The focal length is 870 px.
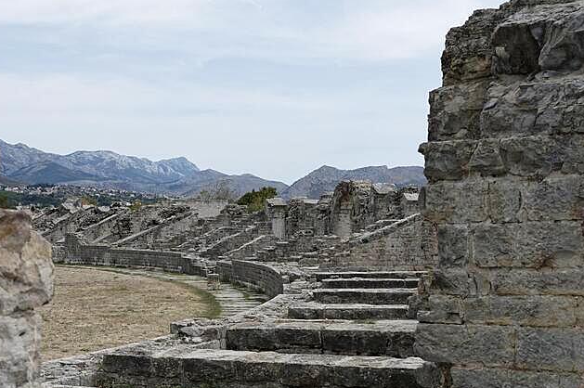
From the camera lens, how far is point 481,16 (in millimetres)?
5828

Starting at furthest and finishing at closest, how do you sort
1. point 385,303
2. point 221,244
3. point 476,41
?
point 221,244
point 385,303
point 476,41

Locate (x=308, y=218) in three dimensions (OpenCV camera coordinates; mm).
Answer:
(676, 1015, 35709)

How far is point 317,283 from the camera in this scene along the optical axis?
1895 centimetres

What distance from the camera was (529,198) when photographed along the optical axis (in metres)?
4.96

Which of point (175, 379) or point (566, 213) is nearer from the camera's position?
point (566, 213)

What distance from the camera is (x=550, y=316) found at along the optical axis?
488 centimetres

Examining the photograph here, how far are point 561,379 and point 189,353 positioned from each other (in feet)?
20.4

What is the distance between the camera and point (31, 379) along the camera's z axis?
236cm

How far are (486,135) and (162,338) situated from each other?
786 cm

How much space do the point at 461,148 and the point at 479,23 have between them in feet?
3.32

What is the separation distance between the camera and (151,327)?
16293 millimetres

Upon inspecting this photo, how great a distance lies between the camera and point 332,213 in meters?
34.2

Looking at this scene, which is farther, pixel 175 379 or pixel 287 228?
pixel 287 228

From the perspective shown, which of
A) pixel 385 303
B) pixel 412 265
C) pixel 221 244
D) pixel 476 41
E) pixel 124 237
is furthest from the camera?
pixel 124 237

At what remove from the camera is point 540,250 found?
491 centimetres

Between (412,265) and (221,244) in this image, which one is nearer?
(412,265)

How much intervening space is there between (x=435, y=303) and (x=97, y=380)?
6.28 m

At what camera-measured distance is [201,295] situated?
75.3 feet

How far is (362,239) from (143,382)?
608 inches

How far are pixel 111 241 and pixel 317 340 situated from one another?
36127mm

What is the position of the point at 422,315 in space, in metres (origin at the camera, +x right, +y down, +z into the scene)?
(0.79, 0.73, 5.28)

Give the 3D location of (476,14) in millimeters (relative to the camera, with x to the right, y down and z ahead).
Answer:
(1211, -1179, 5875)
